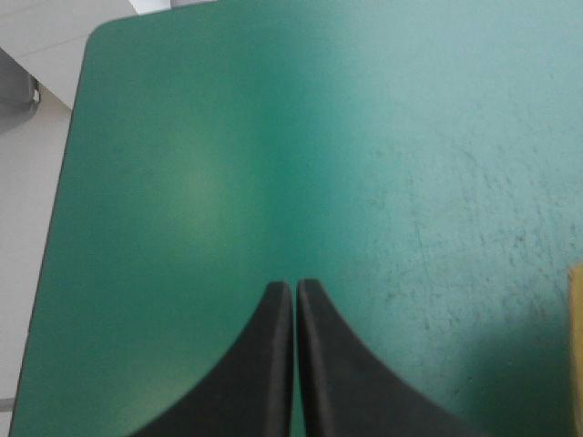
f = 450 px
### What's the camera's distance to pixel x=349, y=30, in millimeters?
Approximately 480 mm.

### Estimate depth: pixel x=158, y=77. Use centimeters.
Approximately 50 cm.

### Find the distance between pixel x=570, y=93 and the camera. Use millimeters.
Approximately 404 mm.

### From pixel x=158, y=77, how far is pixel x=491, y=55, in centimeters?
Approximately 35 cm.

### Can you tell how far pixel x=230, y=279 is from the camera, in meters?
Approximately 0.39 m.

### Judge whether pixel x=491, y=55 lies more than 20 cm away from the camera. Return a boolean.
True

